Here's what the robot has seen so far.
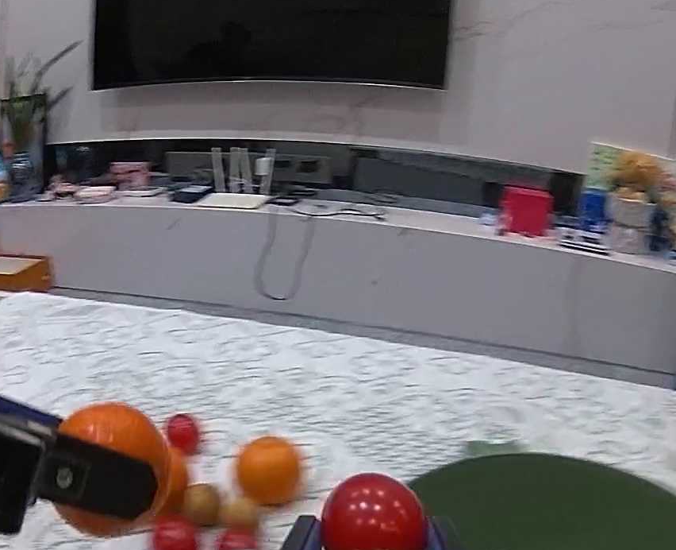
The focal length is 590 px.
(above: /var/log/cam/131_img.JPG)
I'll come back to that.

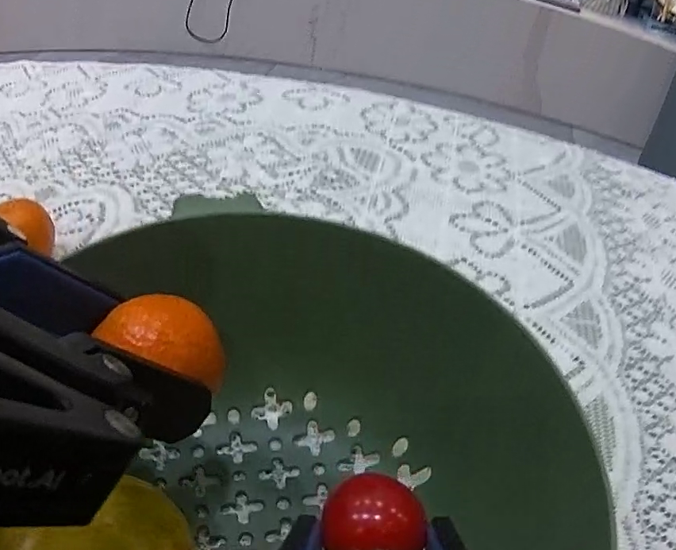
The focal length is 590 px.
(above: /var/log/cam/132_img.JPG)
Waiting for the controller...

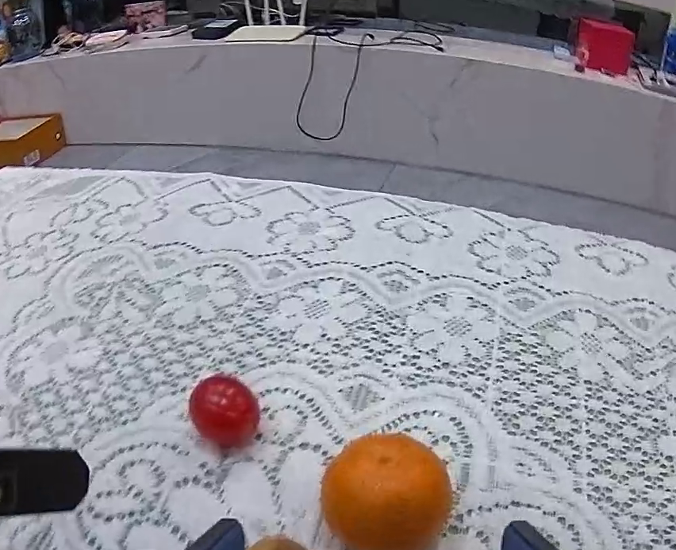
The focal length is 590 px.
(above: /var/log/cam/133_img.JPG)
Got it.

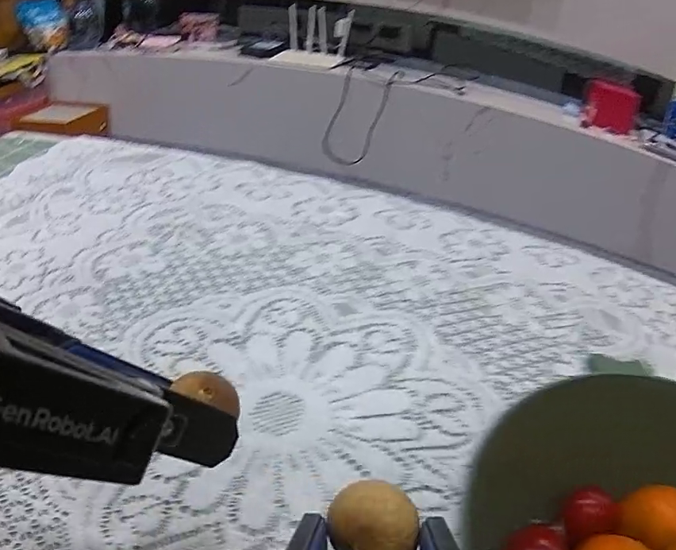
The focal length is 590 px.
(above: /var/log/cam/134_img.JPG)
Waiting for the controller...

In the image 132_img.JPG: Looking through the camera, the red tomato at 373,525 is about 0.132 m away.
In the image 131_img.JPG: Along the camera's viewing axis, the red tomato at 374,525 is 0.131 m out.
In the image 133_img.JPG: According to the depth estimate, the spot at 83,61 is 1.614 m from the camera.
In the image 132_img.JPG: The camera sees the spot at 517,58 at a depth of 1.389 m.
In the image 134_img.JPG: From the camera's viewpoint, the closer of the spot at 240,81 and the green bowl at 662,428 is the green bowl at 662,428.
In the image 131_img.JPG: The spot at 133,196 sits 1.978 m from the camera.
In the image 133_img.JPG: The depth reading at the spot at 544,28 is 1.495 m.
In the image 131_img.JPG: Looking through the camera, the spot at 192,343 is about 0.607 m away.
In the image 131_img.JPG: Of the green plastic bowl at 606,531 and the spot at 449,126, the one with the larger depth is the spot at 449,126.
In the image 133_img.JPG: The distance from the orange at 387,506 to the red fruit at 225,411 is 0.087 m.
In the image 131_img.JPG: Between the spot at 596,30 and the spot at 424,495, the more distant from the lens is the spot at 596,30.
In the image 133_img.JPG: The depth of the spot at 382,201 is 0.447 m.
